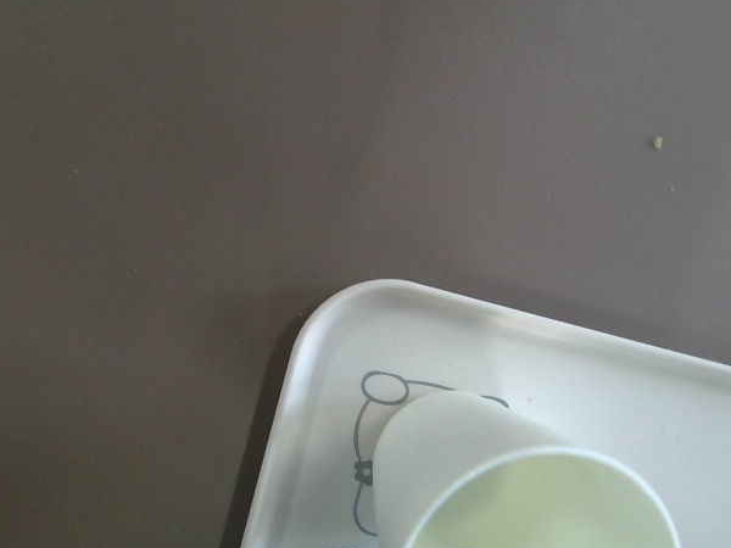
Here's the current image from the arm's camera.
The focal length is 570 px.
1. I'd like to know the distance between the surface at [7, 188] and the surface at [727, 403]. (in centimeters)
About 29.1 centimeters.
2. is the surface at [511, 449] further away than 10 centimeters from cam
yep
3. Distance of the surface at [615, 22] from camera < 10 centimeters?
nope
